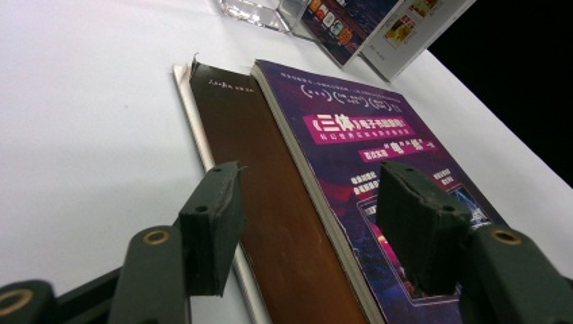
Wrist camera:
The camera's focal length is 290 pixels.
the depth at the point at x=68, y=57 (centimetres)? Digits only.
15.2

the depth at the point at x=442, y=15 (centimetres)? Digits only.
31.1

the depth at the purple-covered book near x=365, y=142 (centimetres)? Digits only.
21.6

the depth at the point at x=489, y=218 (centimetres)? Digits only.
23.2

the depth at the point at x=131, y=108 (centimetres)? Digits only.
15.1

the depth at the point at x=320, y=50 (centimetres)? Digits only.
32.4

